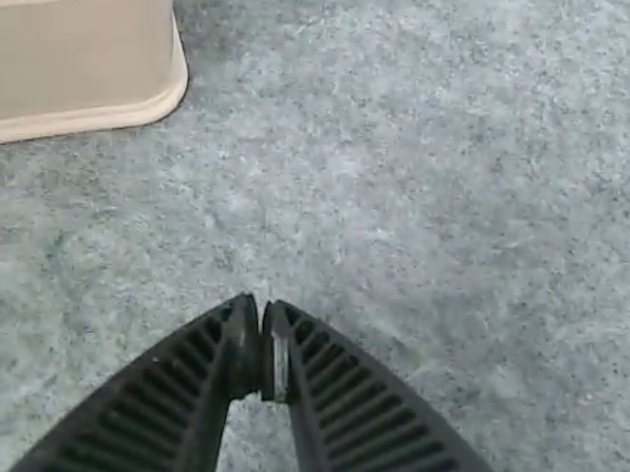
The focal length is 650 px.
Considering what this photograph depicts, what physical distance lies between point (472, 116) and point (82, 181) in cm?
12.7

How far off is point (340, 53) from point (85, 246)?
0.106 meters

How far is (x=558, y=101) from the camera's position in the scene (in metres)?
0.226

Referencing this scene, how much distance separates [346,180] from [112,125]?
7.3 centimetres

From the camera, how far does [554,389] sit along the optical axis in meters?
0.185

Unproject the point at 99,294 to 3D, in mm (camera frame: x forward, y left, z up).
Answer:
(176, 58, -16)

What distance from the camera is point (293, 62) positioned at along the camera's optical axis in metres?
0.216

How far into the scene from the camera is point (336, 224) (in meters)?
0.194

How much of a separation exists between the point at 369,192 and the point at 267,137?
0.037 metres

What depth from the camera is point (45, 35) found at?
0.505ft

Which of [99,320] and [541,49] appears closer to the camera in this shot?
[99,320]

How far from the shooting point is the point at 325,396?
10.6 centimetres

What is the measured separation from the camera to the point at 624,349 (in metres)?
0.193

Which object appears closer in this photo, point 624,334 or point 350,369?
point 350,369

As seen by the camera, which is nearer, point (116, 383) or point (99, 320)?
point (116, 383)

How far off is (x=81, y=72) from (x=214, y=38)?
0.057m

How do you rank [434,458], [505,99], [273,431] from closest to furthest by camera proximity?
[434,458] → [273,431] → [505,99]

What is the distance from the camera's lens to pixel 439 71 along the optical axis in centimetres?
22.3

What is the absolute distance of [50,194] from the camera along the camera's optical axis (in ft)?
0.607

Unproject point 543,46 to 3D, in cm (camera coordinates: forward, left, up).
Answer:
(23.5, -8.3, 6.9)

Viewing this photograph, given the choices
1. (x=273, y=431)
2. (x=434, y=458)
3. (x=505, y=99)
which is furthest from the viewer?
(x=505, y=99)

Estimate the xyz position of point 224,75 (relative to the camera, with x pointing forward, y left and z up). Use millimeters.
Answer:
(209, 30, 53)
